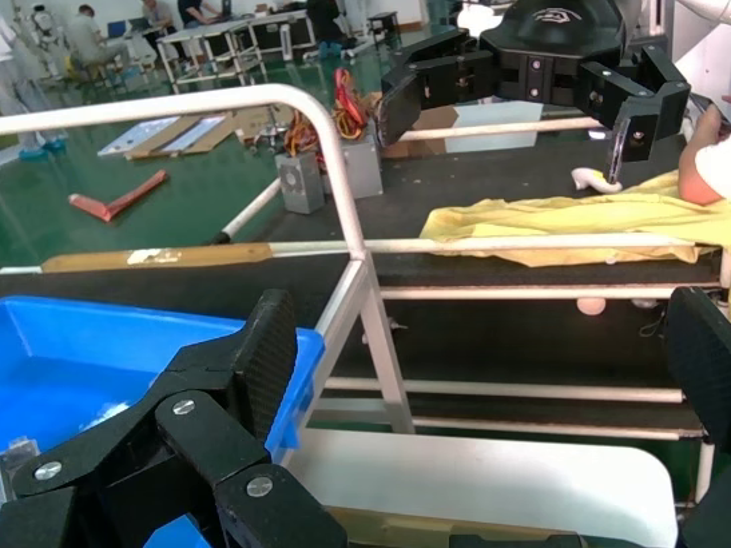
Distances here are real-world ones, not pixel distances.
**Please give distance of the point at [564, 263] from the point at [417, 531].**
62.3 cm.

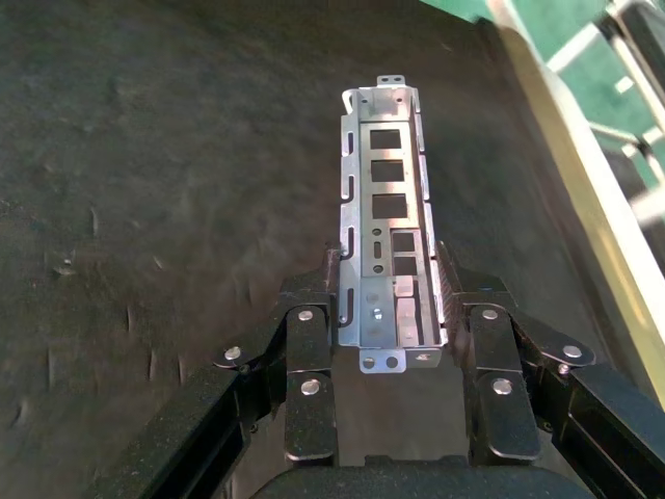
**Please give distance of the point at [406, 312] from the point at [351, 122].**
9.1 cm.

